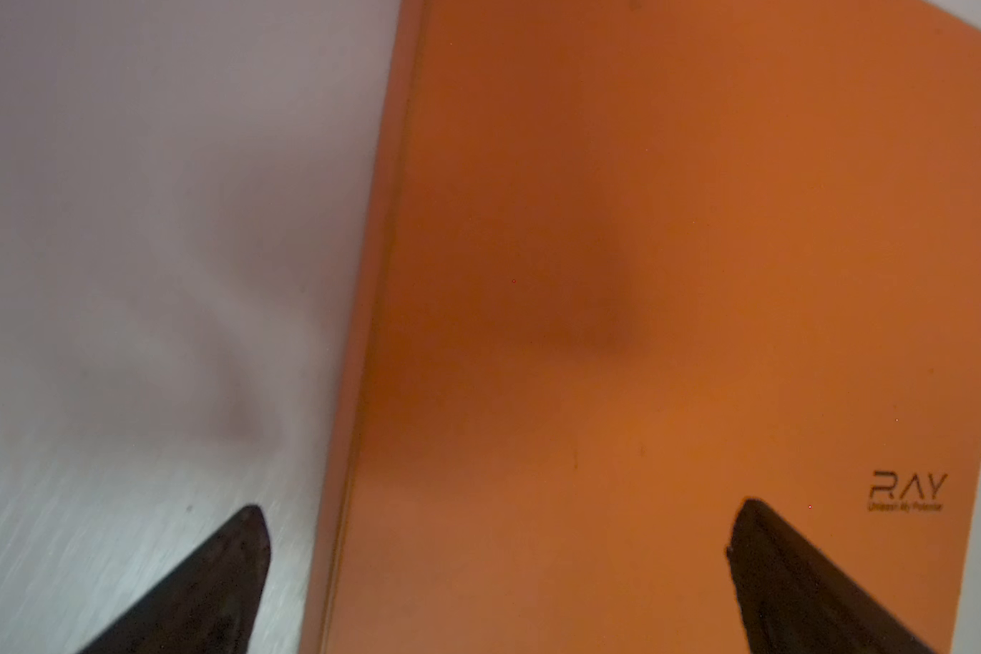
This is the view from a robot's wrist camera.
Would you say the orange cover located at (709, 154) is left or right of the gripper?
right
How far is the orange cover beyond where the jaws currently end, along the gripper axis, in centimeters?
7.0 centimetres
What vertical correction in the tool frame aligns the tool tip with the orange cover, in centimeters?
up: 5.2 centimetres
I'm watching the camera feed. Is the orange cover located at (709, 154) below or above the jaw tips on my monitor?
above
